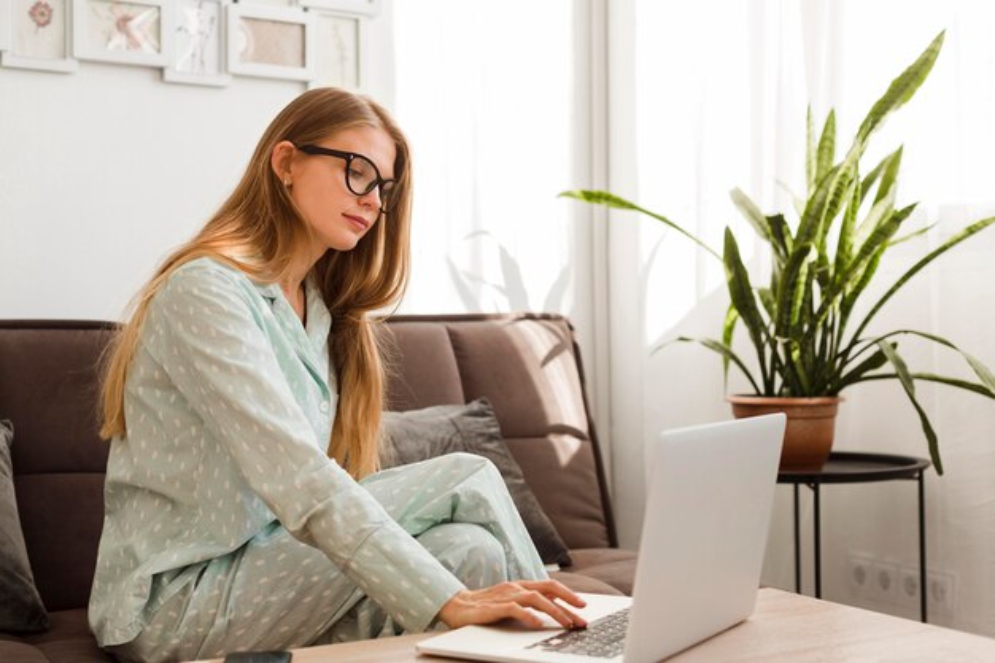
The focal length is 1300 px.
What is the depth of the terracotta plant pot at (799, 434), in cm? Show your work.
Opposite edges: (728, 400), (841, 400)
Actual size: about 23.8 cm
Size in the image = 841 - 728 = 113 px
Depth = focal length * actual size / size in the image = 1300 * 23.8 / 113 = 273.8 cm
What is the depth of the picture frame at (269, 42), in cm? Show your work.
Opposite edges: (227, 40), (313, 40)
Actual size: about 20.8 cm
Size in the image = 313 - 227 = 86 px
Depth = focal length * actual size / size in the image = 1300 * 20.8 / 86 = 314.4 cm
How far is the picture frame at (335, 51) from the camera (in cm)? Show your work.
Opposite edges: (338, 13), (338, 87)
Actual size: about 18.4 cm
Size in the image = 87 - 13 = 74 px
Depth = focal length * actual size / size in the image = 1300 * 18.4 / 74 = 323.2 cm
